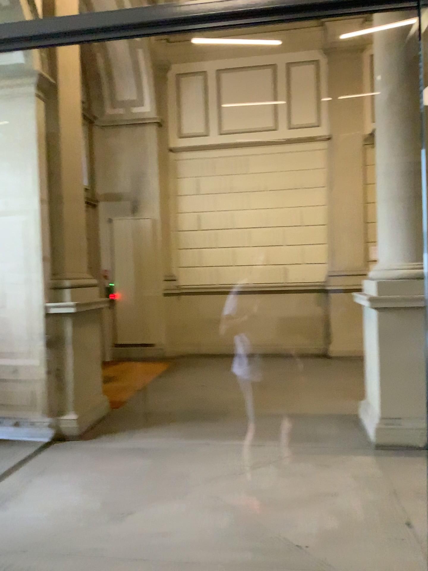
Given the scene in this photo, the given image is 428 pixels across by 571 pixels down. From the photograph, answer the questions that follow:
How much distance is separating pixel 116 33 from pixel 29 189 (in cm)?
344

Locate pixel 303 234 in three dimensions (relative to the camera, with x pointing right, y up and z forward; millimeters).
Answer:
(263, 148, 1417)

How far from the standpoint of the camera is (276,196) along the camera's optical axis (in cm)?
143

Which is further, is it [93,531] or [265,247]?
[93,531]

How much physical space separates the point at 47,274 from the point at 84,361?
93 centimetres

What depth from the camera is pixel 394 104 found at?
4.15 metres

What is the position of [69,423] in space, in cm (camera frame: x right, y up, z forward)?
(-141, -135, 460)

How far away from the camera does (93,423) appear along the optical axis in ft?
15.8

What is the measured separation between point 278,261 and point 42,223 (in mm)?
3659

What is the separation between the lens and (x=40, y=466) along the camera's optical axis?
3922mm

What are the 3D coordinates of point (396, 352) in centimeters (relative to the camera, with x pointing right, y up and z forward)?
(54, -20, 140)

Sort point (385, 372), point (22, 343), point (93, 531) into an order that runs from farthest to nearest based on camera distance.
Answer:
point (22, 343), point (93, 531), point (385, 372)

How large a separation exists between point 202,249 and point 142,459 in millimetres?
3057

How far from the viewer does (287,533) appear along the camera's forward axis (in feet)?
9.27

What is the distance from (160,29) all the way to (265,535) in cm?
269

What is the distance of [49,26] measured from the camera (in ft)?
4.80

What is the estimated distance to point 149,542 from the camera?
278cm

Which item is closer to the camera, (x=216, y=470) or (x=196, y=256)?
(x=196, y=256)

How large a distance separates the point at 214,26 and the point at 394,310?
3.23ft

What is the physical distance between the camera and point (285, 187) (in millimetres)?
1431

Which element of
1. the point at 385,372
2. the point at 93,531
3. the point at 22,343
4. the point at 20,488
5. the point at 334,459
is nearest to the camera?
the point at 385,372

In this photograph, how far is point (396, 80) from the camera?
4.17 meters

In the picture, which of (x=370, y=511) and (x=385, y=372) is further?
(x=370, y=511)
